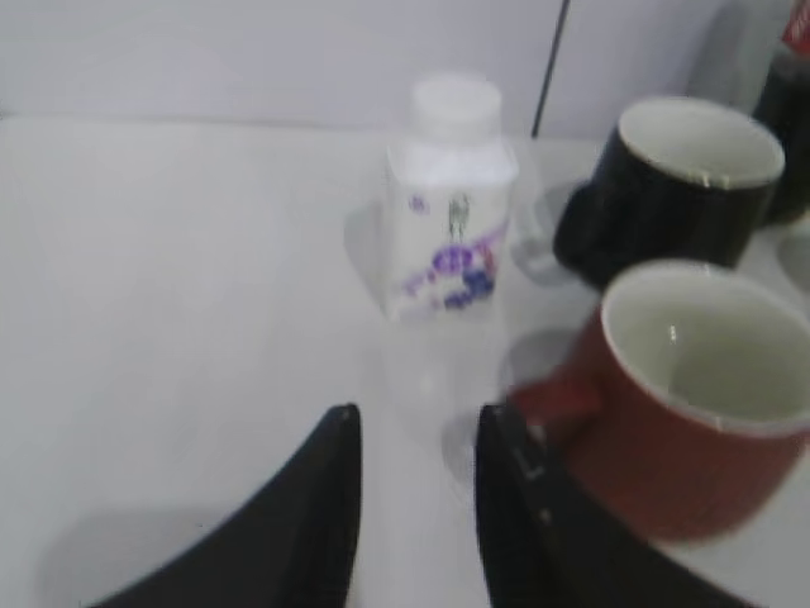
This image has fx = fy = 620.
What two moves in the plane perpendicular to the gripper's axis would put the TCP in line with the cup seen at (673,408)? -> 81 mm to the right, 34 mm down
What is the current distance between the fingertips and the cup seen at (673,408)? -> 110 mm
